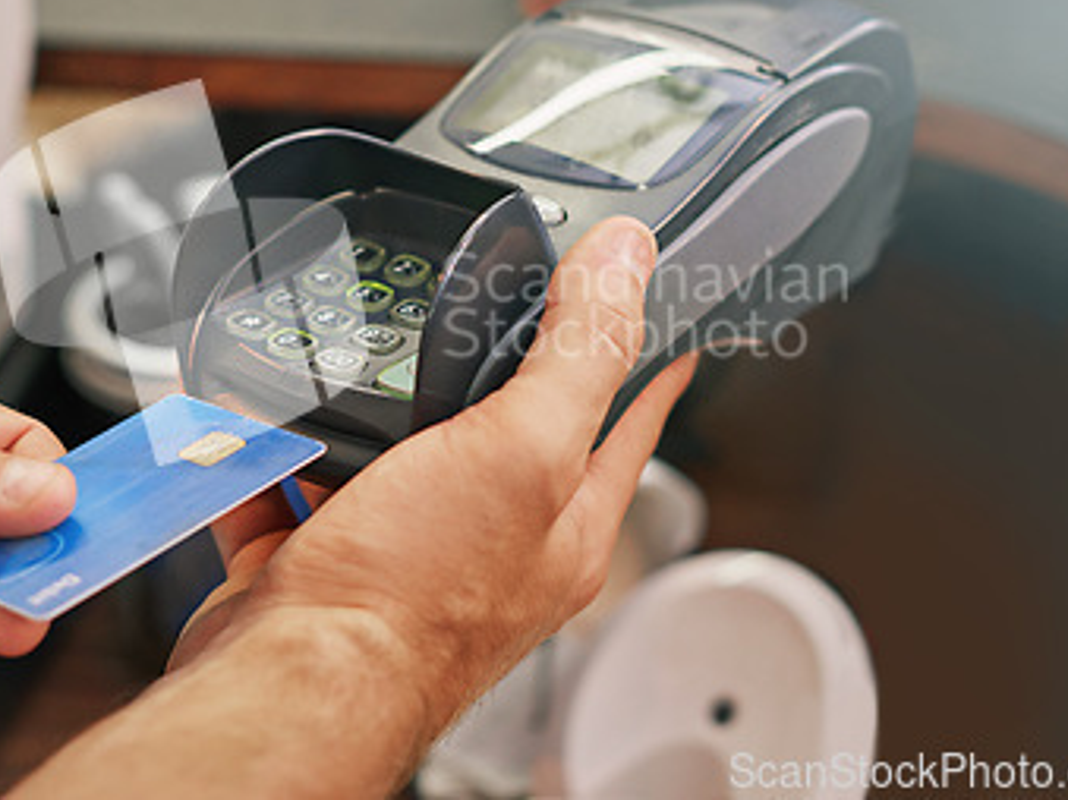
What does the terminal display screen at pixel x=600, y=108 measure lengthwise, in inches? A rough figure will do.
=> 3 inches
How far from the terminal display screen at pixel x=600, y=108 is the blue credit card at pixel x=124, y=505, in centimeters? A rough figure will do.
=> 14 centimeters
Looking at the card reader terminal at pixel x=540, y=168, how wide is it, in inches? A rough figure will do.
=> 3 inches
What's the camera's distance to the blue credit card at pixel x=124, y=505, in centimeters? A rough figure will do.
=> 43 centimeters
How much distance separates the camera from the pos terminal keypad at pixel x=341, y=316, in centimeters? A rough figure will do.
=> 46 centimeters
